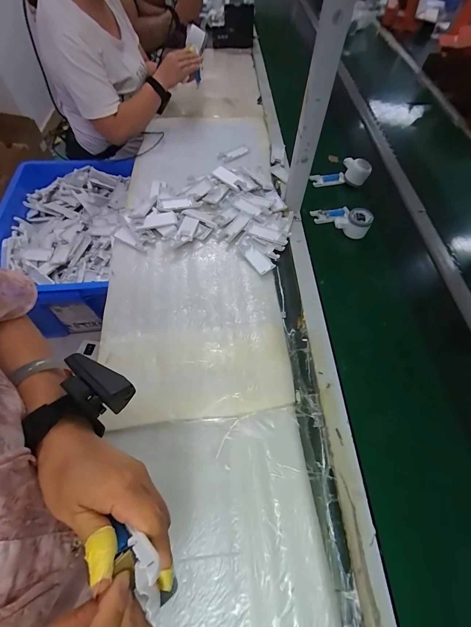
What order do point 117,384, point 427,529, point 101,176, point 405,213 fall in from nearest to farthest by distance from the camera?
point 117,384
point 427,529
point 405,213
point 101,176

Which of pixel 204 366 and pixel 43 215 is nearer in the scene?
pixel 204 366

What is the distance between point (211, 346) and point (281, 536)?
1.010 feet

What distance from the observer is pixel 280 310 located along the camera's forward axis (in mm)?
597

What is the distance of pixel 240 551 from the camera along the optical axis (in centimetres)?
40.0

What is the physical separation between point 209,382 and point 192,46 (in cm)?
99.1

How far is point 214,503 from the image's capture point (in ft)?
1.406

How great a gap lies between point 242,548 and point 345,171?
0.902m

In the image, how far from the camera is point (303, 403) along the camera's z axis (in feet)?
1.654

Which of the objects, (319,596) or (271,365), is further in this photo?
(271,365)

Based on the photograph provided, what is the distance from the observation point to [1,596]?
0.185m

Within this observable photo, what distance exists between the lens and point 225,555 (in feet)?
1.305

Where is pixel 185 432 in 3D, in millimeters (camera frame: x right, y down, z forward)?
(-82, 195, 472)

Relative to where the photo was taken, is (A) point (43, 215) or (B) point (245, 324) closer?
(B) point (245, 324)

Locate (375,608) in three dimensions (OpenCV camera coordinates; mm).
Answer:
(181, 382, 372)

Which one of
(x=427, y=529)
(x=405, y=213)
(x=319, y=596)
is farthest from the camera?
(x=405, y=213)

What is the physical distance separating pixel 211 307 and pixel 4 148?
6.308 ft

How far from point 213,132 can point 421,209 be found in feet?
2.213

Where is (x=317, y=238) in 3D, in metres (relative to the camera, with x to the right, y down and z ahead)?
(0.211, -0.193, 0.739)

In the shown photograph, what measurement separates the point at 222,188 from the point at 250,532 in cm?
74.1

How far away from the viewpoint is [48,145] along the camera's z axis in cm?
177.1

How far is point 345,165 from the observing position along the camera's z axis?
0.811m

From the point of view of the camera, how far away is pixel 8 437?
0.217 metres
